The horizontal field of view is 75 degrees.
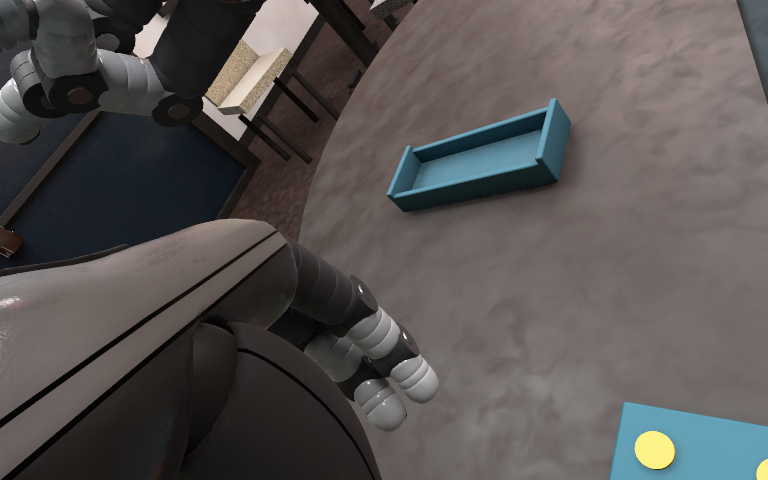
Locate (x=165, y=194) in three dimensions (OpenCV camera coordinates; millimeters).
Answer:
(-1343, -280, 3098)

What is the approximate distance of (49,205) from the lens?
2.66 m

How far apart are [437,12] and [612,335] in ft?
2.34

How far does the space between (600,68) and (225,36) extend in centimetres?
46.6

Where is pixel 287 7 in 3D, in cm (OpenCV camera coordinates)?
(-84.8, -204.3, 442.9)

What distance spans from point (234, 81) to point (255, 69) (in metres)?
0.17

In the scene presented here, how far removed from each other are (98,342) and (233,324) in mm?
27

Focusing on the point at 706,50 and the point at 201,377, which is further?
the point at 706,50

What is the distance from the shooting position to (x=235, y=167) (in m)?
3.46

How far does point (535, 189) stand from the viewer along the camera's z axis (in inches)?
18.43

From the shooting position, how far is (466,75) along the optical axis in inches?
26.80

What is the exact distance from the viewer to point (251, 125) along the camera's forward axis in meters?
3.06

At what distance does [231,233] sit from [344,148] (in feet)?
2.32

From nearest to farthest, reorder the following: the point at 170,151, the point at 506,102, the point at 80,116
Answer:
1. the point at 506,102
2. the point at 80,116
3. the point at 170,151

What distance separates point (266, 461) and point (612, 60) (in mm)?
534

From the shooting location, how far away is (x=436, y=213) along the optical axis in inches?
21.50

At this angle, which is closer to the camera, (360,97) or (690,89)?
(690,89)

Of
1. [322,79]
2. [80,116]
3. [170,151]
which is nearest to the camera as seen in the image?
[80,116]

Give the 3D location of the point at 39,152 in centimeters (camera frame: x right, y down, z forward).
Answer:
(-181.3, -46.0, 265.3)

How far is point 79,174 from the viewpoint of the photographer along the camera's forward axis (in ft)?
9.10

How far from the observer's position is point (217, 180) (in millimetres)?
3353

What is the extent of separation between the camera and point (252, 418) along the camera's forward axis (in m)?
0.08

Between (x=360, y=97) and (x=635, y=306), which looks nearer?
(x=635, y=306)
